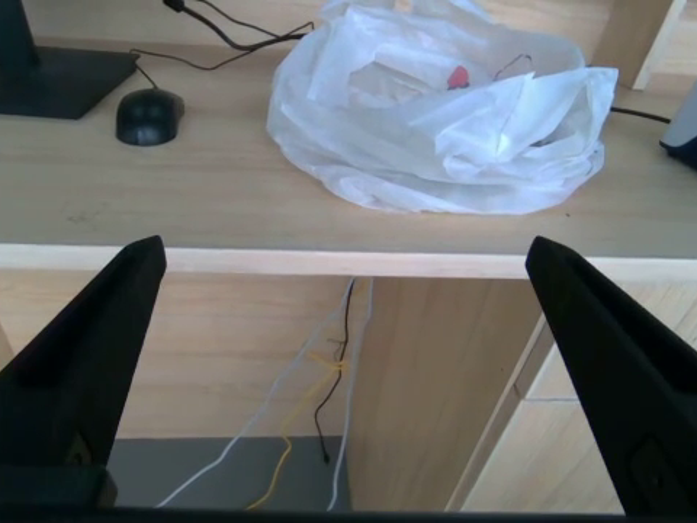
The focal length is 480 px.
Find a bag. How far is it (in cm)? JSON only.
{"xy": [447, 108], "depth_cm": 30.9}
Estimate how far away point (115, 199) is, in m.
0.331
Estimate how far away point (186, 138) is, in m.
0.422
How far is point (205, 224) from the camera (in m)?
0.313
